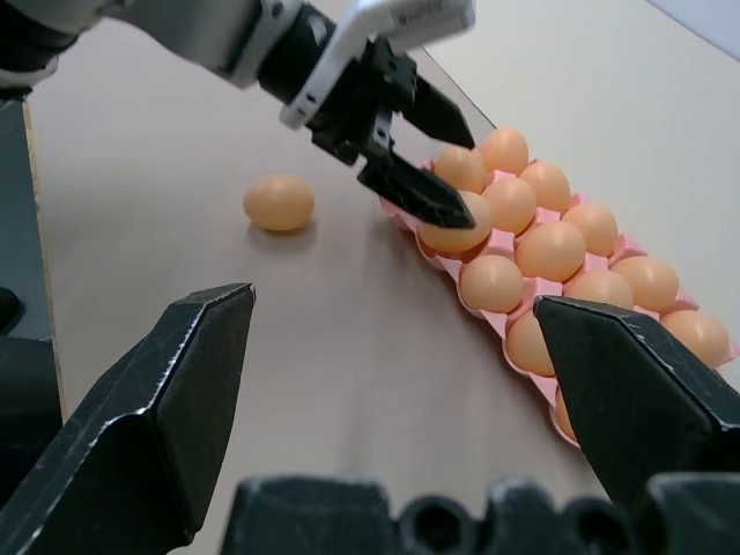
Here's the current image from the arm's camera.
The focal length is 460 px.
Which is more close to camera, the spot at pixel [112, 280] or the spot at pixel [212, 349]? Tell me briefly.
the spot at pixel [212, 349]
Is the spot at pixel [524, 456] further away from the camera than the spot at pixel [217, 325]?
yes
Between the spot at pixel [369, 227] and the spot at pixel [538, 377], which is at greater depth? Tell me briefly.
The spot at pixel [369, 227] is the farther one.
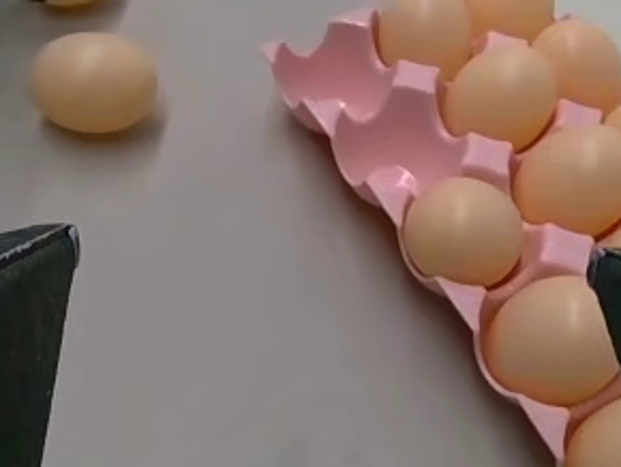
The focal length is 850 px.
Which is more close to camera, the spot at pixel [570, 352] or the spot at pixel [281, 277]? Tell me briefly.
the spot at pixel [570, 352]
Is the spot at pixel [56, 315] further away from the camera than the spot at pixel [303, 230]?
no
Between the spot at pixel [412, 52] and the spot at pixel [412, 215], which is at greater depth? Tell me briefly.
The spot at pixel [412, 52] is the farther one.
